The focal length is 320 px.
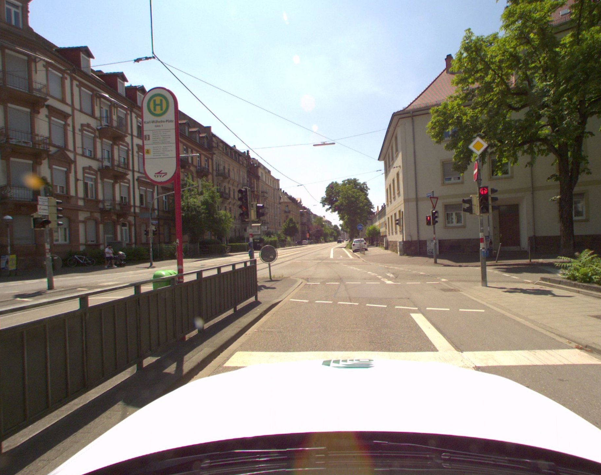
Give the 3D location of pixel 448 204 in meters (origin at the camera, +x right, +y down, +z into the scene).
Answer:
(10.45, -2.26, 21.02)

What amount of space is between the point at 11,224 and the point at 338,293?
25.3 metres

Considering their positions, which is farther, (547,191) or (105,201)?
(105,201)

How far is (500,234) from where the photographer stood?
1961 cm

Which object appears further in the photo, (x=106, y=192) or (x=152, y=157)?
(x=106, y=192)

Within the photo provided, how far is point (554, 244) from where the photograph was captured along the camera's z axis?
17.2 m

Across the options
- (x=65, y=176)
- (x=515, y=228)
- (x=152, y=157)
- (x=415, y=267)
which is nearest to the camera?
(x=152, y=157)

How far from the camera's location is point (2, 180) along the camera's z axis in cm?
2390

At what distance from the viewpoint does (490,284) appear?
9.32 metres

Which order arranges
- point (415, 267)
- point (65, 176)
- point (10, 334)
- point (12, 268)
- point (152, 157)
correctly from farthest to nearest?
point (65, 176)
point (12, 268)
point (415, 267)
point (10, 334)
point (152, 157)

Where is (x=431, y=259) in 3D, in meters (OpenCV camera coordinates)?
(8.41, 1.37, 19.20)

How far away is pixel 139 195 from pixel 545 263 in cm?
3620

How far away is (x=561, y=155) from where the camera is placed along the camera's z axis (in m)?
14.0

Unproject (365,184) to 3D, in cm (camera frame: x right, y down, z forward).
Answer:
(1336, -1042, 6214)

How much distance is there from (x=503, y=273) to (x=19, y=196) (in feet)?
98.8

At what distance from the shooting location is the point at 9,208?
77.1ft

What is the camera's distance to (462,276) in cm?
1104

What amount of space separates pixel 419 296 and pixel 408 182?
1596 centimetres

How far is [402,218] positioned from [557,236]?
9.67 meters

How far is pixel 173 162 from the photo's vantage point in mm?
4904

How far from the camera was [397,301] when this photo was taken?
7.53 m

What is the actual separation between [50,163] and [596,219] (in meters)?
36.7

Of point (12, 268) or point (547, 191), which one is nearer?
point (547, 191)
